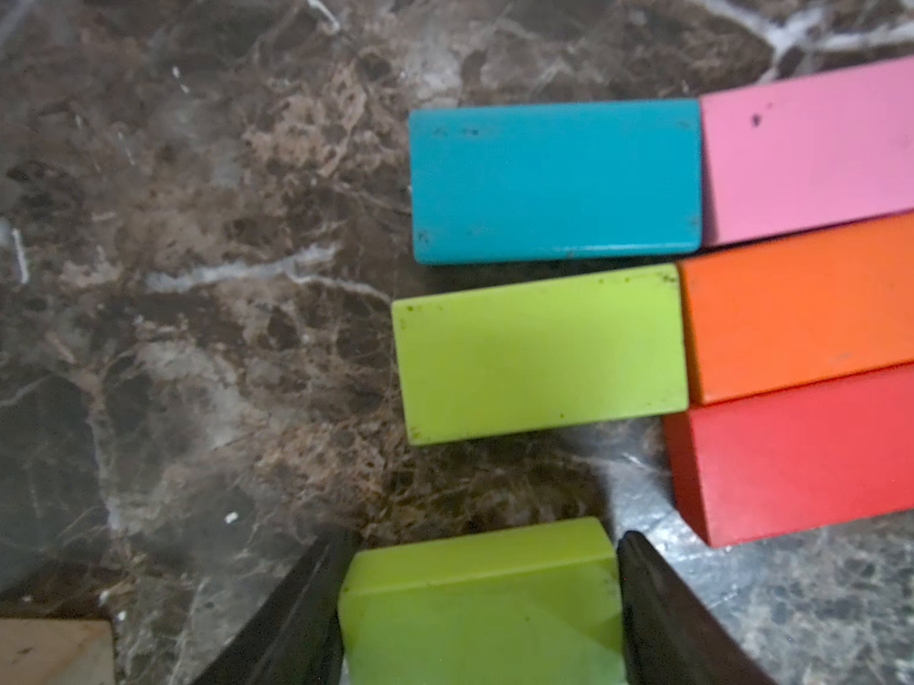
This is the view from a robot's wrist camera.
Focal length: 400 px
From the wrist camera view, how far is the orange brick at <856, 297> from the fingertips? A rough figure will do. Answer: 97 mm
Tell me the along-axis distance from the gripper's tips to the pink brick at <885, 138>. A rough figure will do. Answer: 26 mm
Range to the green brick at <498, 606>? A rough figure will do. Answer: 81 mm
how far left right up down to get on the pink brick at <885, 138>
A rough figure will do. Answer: 83 mm right, then 83 mm up
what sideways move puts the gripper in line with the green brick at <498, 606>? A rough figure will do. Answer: 4 mm right
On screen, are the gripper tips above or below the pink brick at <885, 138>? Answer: below
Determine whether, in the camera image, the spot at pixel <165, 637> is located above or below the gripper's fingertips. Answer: below
